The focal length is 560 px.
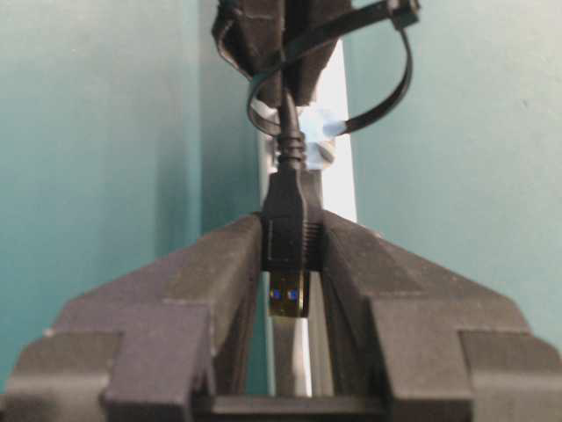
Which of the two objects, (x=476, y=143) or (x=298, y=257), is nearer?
(x=298, y=257)

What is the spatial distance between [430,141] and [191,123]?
92mm

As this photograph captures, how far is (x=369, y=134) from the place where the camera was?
214 mm

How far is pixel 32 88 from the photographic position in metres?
0.21

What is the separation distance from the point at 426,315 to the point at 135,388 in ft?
0.13

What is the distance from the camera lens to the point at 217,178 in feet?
0.67

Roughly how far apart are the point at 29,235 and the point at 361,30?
0.488 ft

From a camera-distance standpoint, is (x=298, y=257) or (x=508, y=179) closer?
(x=298, y=257)

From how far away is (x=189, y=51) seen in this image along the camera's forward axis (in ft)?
0.71

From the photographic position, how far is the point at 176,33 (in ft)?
0.72

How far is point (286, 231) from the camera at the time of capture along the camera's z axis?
0.15m

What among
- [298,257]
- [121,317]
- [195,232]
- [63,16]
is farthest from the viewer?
[63,16]

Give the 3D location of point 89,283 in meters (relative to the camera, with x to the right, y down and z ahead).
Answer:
(-0.062, 0.026, 0.191)

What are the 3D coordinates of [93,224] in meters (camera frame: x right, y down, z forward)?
(-0.063, 0.006, 0.197)

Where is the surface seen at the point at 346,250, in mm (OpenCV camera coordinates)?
(15, 9, 112)

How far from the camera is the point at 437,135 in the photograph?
0.709 ft

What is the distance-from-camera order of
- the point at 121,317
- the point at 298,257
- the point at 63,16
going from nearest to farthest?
the point at 121,317
the point at 298,257
the point at 63,16

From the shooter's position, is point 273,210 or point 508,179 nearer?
point 273,210

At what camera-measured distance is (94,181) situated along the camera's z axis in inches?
7.92

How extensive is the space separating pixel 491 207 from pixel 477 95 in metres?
0.05

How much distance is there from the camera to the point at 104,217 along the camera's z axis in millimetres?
198

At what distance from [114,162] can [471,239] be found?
134mm

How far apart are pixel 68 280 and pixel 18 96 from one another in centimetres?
7.3
